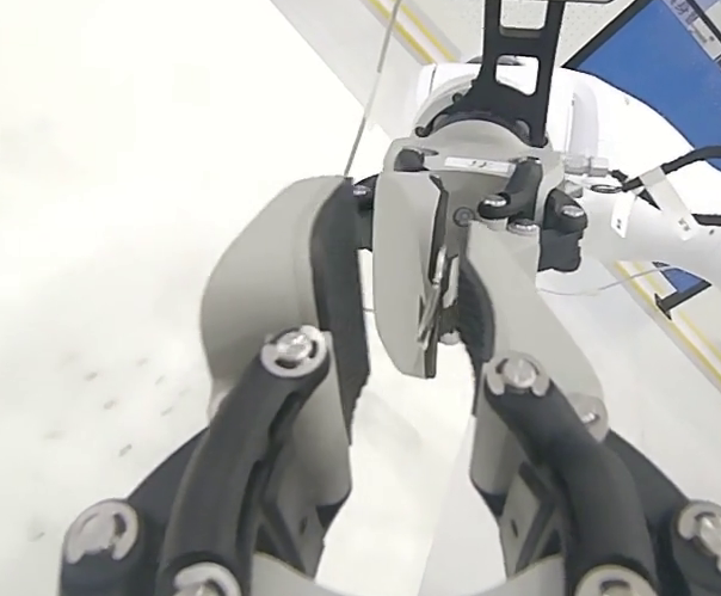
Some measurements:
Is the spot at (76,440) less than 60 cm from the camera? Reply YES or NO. YES
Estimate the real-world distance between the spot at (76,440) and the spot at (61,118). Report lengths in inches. 8.2 in
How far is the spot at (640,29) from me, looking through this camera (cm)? 256.6 cm or so.
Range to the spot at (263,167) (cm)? 48.9 cm, roughly.
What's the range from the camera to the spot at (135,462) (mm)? Maybe 305 mm.
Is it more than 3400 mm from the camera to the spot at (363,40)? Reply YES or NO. NO
